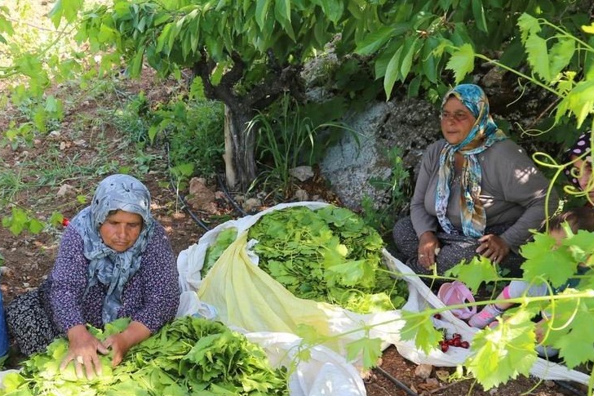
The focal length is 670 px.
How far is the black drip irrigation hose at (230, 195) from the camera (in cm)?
505.9
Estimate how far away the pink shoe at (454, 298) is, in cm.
370.3
